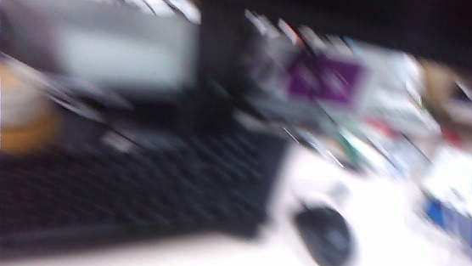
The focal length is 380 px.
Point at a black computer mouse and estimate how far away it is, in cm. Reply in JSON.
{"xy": [323, 229], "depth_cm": 46.4}
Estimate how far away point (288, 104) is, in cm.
58.9
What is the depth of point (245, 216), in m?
0.458
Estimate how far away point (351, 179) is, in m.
0.580
